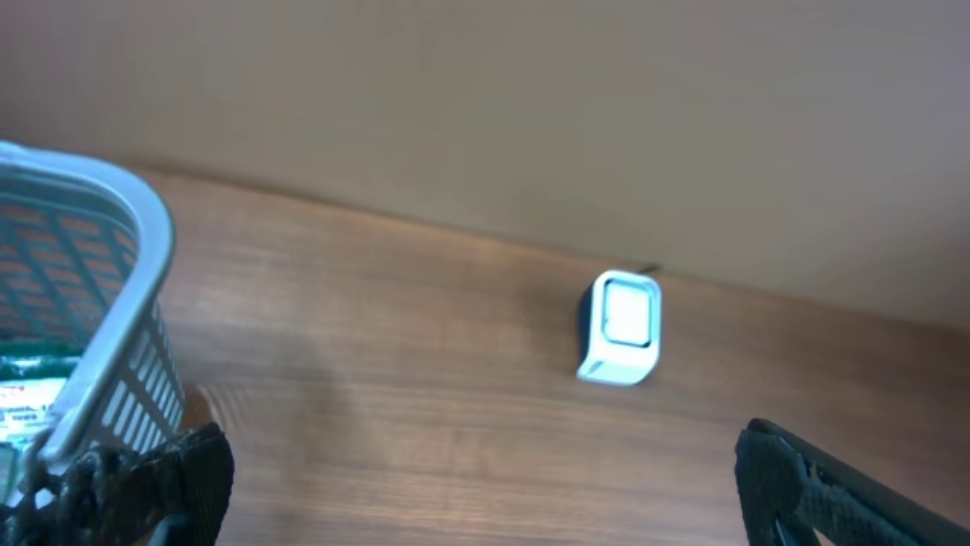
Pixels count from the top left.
forward gap from the gripper tips along the gripper's axis to the grey basket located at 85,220 (meters)	0.234
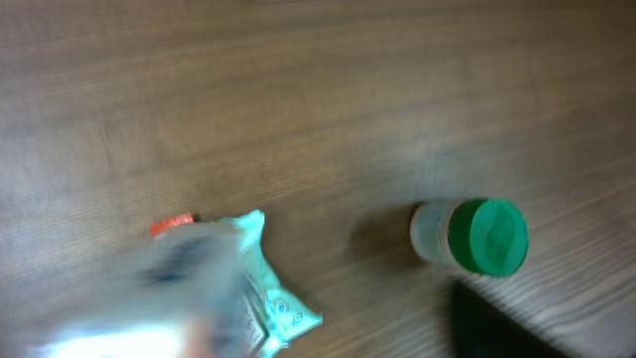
forward gap from the gripper tips along the gripper's axis to the green packet (meters)	0.103
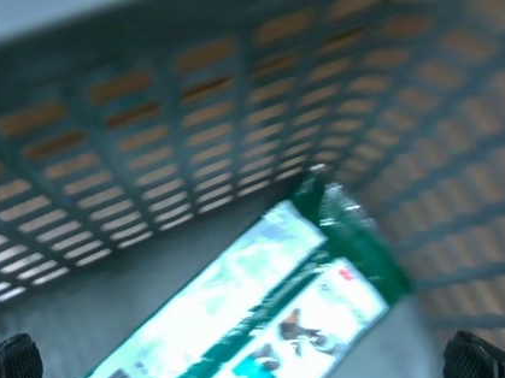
forward gap from the gripper tips along the gripper's axis to the green packet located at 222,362 (meters)	0.164
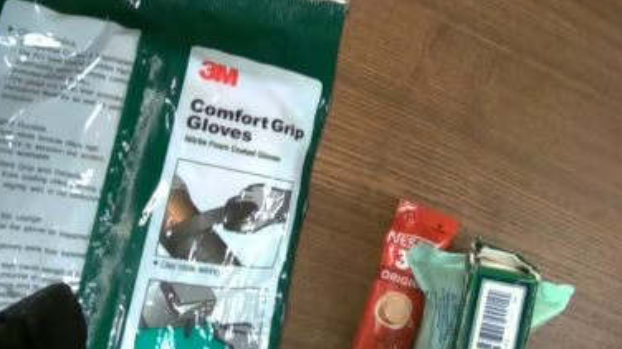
forward gap from the gripper tips along the gripper's axis to the green packet located at 149,95 (meters)	0.128
